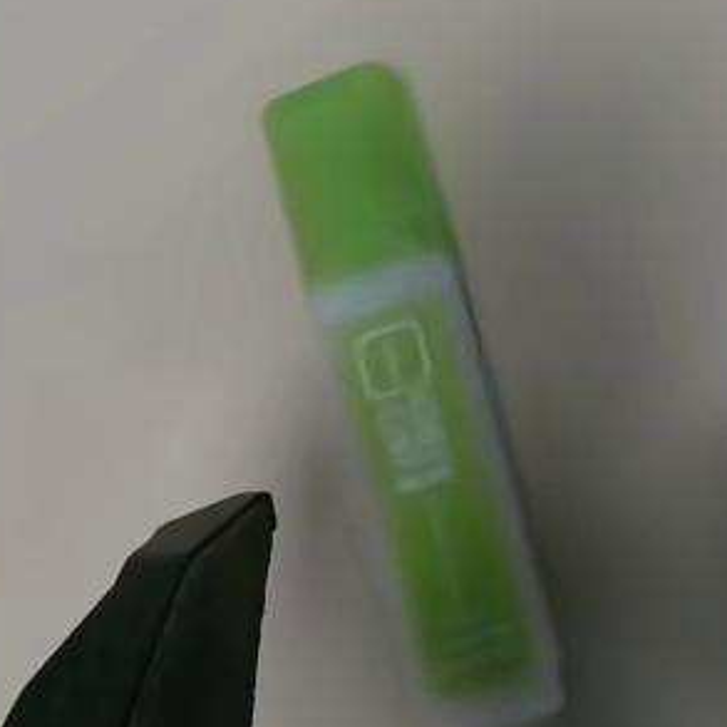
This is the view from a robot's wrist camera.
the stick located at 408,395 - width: 2 centimetres.
